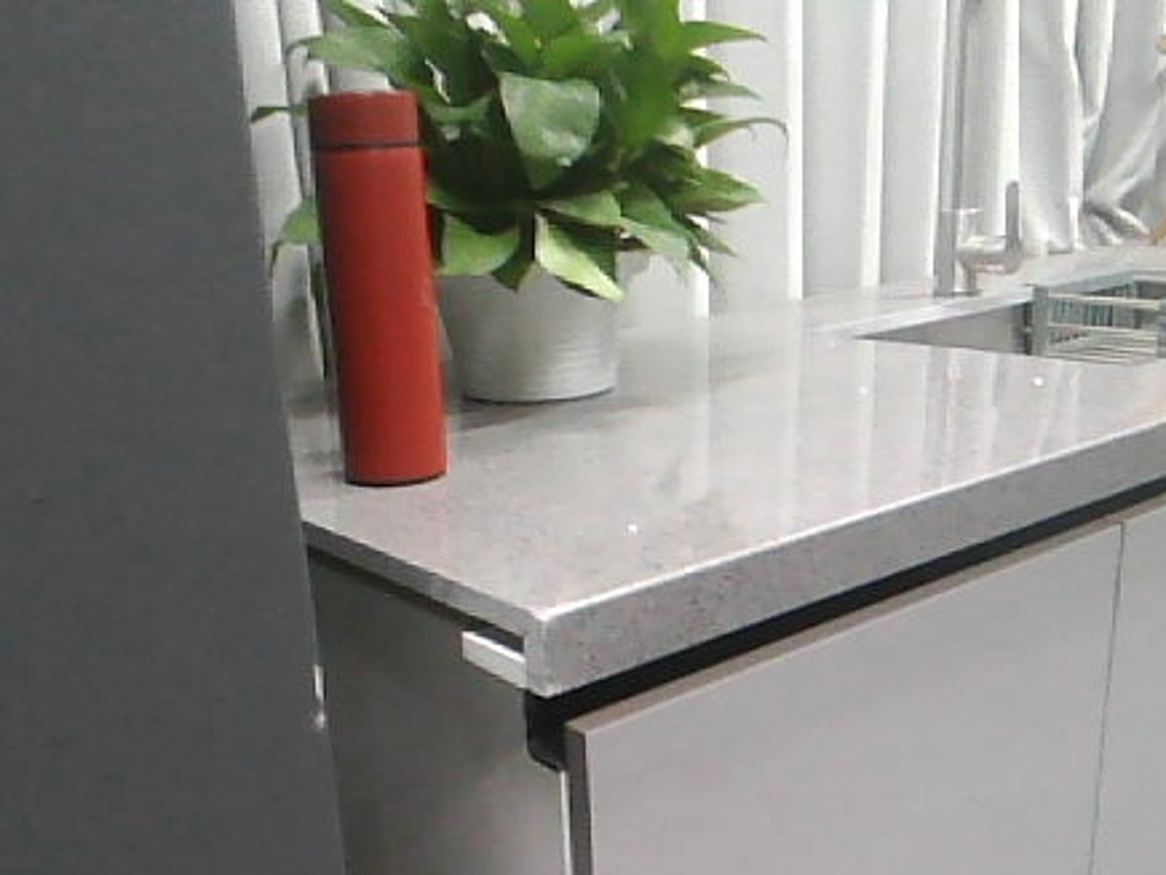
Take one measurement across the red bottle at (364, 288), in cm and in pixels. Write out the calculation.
True size: about 6.9 cm
Edges: (327, 292), (433, 283)
Size in pixels = sqrt((433 - 327)^2 + (292 - 283)^2) = 106 px
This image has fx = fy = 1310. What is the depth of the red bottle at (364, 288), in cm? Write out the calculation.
Depth = focal length * true size / size in pixels = 1310 * 6.9 / 106 = 85.3 cm
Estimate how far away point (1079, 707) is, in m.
0.952
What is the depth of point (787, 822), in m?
0.779
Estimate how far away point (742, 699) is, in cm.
72.3
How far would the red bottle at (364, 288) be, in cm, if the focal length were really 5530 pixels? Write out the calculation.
Depth = focal length * true size / size in pixels = 5530 * 6.9 / 106 = 360.0 cm
